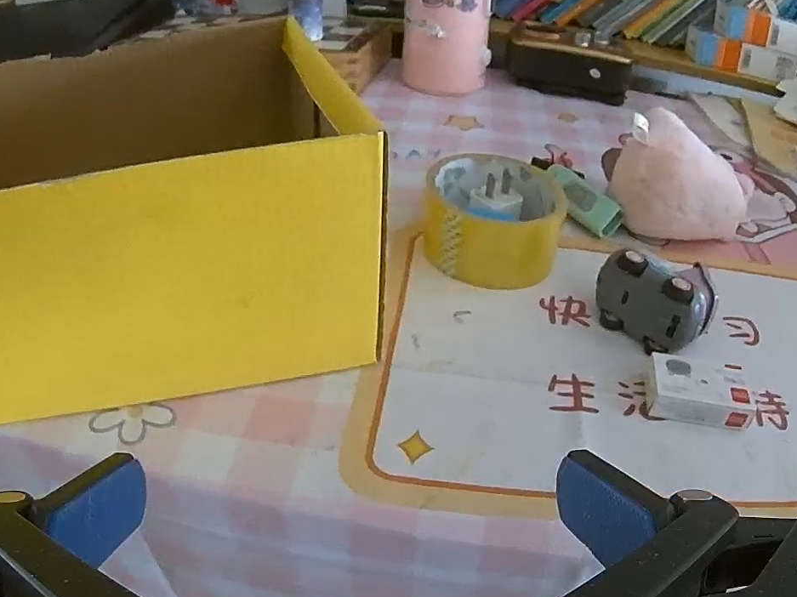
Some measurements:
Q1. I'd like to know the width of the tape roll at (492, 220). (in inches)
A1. 3.1

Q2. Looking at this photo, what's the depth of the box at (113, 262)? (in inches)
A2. 9.0

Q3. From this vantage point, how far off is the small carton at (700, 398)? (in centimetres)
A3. 26.1

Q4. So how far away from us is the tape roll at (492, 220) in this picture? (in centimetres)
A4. 33.0

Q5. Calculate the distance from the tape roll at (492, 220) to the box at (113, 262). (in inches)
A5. 7.7

